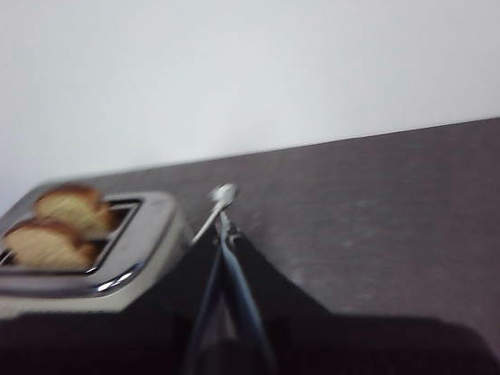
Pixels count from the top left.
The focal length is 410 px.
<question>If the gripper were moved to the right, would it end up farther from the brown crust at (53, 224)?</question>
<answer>yes</answer>
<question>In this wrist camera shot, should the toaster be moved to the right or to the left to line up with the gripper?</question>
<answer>right</answer>
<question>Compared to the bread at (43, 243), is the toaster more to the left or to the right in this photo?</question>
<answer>right</answer>
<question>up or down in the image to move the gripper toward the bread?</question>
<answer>down</answer>
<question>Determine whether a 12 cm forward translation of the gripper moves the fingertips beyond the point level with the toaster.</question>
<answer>no</answer>
